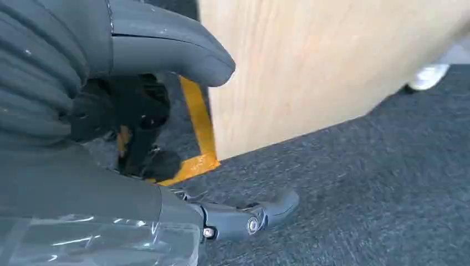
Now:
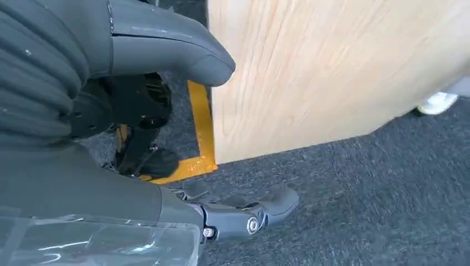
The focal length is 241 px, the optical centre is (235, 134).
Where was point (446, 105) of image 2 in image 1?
[437, 79]
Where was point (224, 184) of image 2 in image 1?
[228, 180]
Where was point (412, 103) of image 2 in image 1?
[405, 78]
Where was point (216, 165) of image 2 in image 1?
[219, 161]
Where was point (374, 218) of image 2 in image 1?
[378, 197]
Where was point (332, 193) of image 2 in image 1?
[335, 176]
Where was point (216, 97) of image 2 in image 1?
[213, 91]
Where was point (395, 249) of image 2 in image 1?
[402, 224]
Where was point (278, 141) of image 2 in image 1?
[277, 131]
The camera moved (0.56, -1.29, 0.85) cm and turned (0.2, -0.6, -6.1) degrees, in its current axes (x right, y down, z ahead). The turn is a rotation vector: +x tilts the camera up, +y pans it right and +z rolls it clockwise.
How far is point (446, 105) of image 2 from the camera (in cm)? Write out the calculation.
Same point in image 1: (437, 79)
Lens distortion: small
With the camera's turn undone = (437, 79) rotated by (-0.2, 0.6, 6.1) degrees = (446, 101)
Disparity in y = 101 - 105 = -4 px, too small to triangulate
Depth ≈ 73.9 cm
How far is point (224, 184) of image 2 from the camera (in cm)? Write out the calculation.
Same point in image 1: (228, 180)
Lens distortion: small
With the camera's turn undone = (228, 180) rotated by (-0.2, 0.6, 6.1) degrees = (226, 180)
Disparity in y = 180 - 184 = -4 px, too small to triangulate
Depth ≈ 73.8 cm
